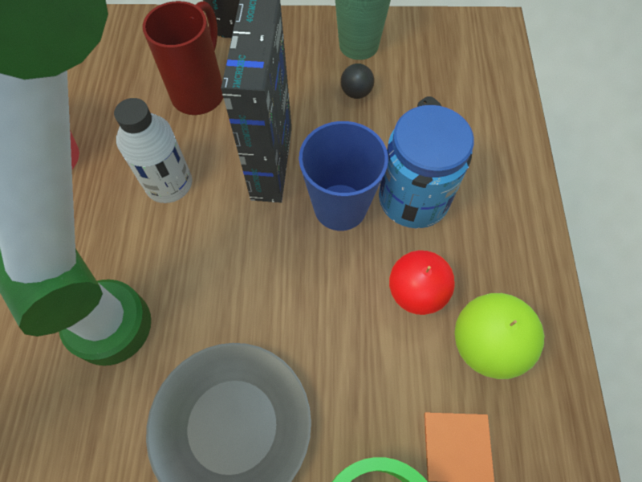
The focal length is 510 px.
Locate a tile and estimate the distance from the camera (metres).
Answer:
(458, 447), 0.446 metres

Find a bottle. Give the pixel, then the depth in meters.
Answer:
(152, 152), 0.479 meters

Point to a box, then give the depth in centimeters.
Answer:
(259,97), 40.2 centimeters

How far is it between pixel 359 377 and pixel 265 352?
0.091 meters

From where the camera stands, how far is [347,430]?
45.8 centimetres

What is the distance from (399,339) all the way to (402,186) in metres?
0.146

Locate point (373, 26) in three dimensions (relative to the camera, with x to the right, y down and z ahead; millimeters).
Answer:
(61, -247, 589)

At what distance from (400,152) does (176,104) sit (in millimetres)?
294

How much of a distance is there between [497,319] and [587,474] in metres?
0.159

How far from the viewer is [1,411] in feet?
1.528

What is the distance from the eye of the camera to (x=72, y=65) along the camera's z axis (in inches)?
8.99

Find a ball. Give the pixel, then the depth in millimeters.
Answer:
(357, 81), 582 millimeters

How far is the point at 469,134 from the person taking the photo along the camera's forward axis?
1.489ft

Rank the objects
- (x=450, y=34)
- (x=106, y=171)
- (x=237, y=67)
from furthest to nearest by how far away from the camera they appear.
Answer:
(x=450, y=34) → (x=106, y=171) → (x=237, y=67)

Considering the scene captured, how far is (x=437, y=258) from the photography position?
1.549 feet

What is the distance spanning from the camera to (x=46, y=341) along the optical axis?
0.493m

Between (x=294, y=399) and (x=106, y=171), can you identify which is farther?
(x=106, y=171)

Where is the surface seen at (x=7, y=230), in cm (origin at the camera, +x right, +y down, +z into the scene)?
(-18.7, -0.6, 30.5)

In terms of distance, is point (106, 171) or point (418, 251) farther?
point (106, 171)

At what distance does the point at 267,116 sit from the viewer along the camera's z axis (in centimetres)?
42.2

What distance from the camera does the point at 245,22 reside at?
0.424 meters
